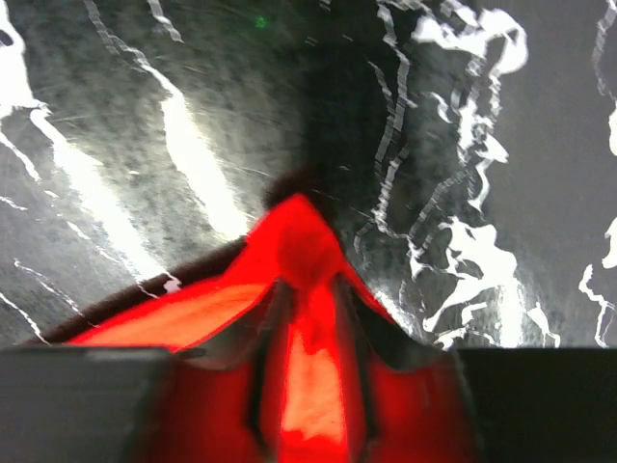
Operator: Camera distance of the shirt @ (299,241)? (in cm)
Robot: 13.4 cm
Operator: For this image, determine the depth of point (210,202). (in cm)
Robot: 13.1 cm
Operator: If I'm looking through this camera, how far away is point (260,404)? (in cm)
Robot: 8.6 cm
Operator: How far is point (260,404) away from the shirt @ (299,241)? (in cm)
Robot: 6.1 cm
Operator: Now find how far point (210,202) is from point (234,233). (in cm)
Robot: 1.5 cm
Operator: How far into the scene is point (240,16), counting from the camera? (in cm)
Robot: 9.9 cm
